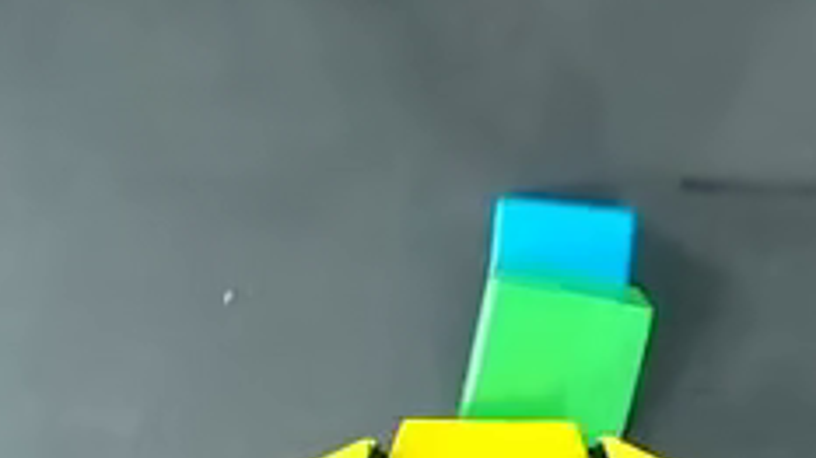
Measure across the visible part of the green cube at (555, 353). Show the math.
Real size ≈ 3.0 cm
Endpoints: (474, 338), (639, 370)
Size in pixels = √((639 - 474)² + (370 - 338)²) = 168 px
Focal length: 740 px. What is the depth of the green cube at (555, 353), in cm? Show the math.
Depth = focal length × real size / size in pixels = 740 × 3.0 / 168 = 13.2 cm
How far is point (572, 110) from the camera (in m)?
0.186
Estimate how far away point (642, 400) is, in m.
0.184
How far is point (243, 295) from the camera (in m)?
0.192
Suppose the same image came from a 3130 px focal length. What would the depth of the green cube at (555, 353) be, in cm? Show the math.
Depth = focal length × real size / size in pixels = 3130 × 3.0 / 168 = 55.9 cm
